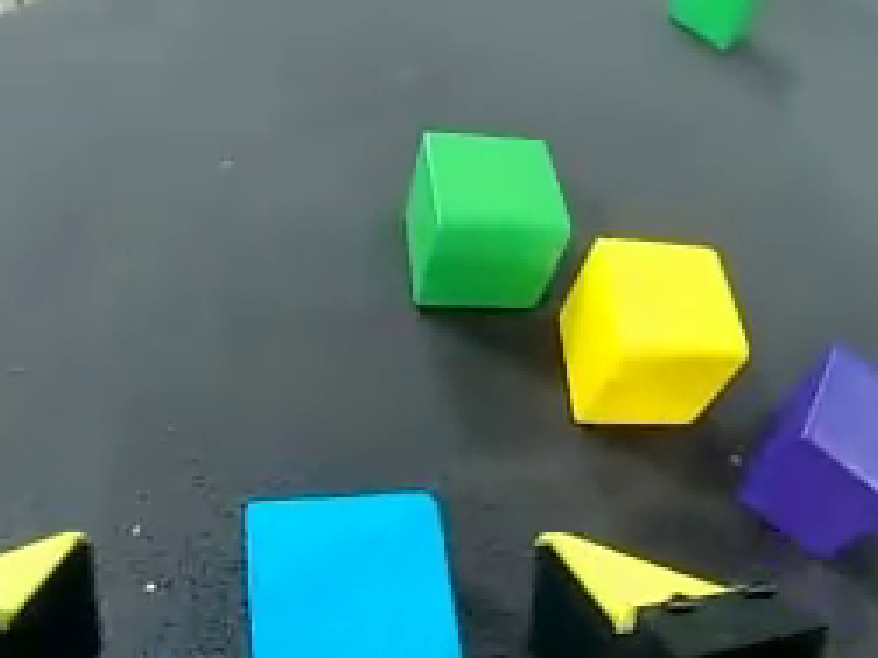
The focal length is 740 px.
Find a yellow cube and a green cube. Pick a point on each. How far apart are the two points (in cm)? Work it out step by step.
Yellow cube: pixel (652, 327), depth ≈ 13.5 cm
Green cube: pixel (491, 211), depth ≈ 15.3 cm
Gap across the image ≈ 3.7 cm
Depth gap = 15.3 − 13.5 = 1.8 cm
Straight-line distance = √(gap across the image² + depth gap²) = √(3.7² + 1.8²) = 4.1 cm
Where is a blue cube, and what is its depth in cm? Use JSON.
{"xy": [348, 596], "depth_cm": 9.9}
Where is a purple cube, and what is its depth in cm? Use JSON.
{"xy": [834, 453], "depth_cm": 11.9}
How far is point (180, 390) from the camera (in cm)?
15.4
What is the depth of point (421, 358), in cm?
16.3
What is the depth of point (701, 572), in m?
0.133
